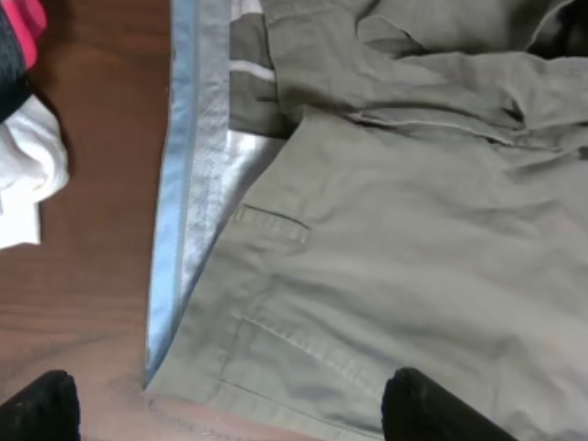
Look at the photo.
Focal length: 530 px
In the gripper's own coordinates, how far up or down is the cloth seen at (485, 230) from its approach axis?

down by 4.1 inches

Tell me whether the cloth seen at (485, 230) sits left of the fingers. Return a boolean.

false

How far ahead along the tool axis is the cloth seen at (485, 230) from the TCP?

approximately 10.3 inches

